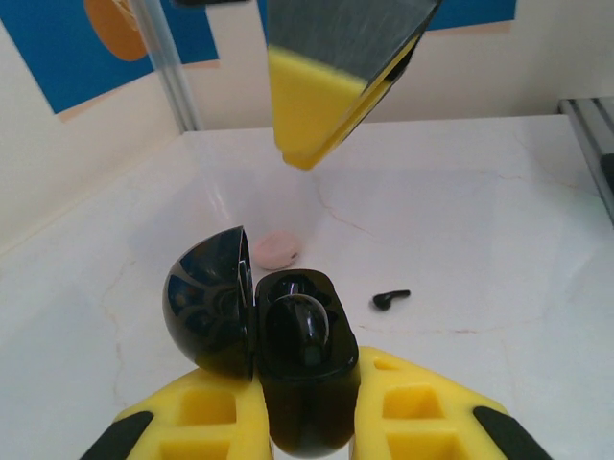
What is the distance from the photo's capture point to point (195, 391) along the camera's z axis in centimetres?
6.8

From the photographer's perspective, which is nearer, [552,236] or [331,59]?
[331,59]

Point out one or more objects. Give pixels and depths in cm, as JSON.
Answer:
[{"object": "open black charging case", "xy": [305, 383], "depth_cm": 6.7}]

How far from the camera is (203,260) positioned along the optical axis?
2.95 inches

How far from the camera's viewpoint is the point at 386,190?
18.27 inches

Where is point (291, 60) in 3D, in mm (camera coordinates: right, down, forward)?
(-6, -55, 124)

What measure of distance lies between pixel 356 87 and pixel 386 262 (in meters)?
0.255

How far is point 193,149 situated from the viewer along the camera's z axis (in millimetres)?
715

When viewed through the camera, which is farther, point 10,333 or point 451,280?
point 10,333

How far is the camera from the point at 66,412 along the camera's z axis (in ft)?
0.934

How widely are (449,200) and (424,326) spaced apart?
0.600ft

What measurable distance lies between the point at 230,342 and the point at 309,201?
1.366ft

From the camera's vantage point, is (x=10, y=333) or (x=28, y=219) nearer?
(x=10, y=333)

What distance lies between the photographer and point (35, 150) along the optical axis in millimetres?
573

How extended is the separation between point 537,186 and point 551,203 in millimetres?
36

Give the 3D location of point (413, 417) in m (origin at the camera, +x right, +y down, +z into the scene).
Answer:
(0.020, 0.036, 0.071)

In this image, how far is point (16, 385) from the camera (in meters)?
0.316

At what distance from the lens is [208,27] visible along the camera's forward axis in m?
0.728
